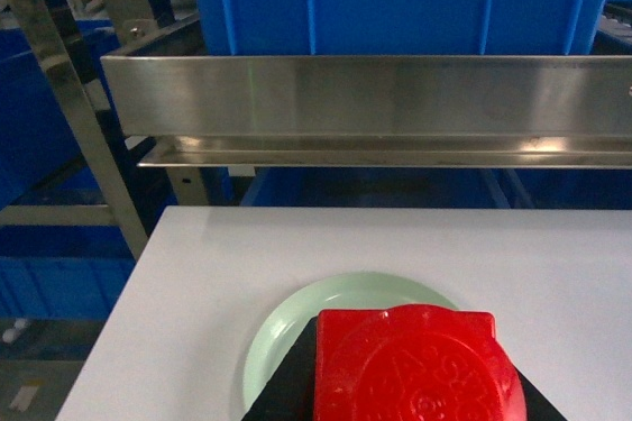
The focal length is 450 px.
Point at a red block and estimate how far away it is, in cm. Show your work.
Location: (415, 404)
Endpoints: (314, 398), (524, 398)
Size in pixels = 524 − 314 = 210 px
True size ≈ 3.1 cm
Depth = focal length × true size / size in pixels = 450 × 3.1 / 210 = 6.6 cm
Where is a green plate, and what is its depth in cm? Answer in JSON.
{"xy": [281, 341], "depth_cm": 36.9}
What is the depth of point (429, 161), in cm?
42.4
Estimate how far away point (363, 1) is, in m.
0.345
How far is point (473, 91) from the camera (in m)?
0.374
